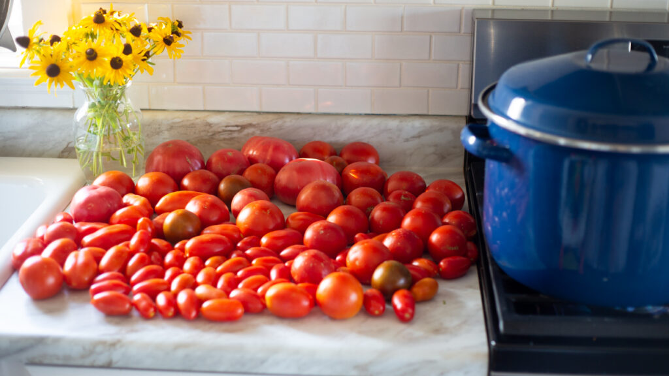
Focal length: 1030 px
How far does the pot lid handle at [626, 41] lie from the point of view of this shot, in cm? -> 145.2 centimeters.
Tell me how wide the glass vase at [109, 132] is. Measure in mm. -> 128 millimeters.
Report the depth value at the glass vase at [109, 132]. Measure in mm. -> 1944 millimeters.
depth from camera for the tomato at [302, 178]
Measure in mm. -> 1876 millimeters.
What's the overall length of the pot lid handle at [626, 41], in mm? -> 94 millimeters.
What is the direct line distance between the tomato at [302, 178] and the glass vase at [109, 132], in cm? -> 38.4 centimeters.
